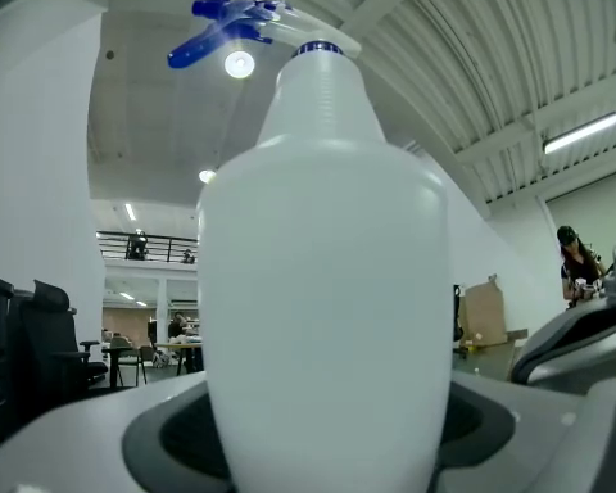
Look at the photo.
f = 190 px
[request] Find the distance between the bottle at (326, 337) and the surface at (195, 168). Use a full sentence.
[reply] Going straight from the bottle at (326, 337) to the surface at (195, 168) covers 6.88 metres.
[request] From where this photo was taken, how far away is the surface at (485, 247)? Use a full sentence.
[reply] Seen from the camera, the surface at (485, 247) lies at a depth of 2.87 metres.
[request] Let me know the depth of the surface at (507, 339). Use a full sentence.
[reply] Looking through the camera, the surface at (507, 339) is about 2.03 metres away.
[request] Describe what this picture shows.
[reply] A close-up of a large white object stands in front of the camera inside a bright, high-ceilinged workspace with furniture and people in the background.
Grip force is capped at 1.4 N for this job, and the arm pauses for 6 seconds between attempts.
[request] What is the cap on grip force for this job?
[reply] 1.4 N
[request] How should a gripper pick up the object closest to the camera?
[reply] Grasp it gently around the neck, avoiding the trigger.
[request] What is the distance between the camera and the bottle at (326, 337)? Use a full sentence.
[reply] The depth at the bottle at (326, 337) is 0.05 metres.
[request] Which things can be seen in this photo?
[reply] A white spray bottle, black office chairs, tables, ceiling lights, a railing, a brown board and a few people are in view.
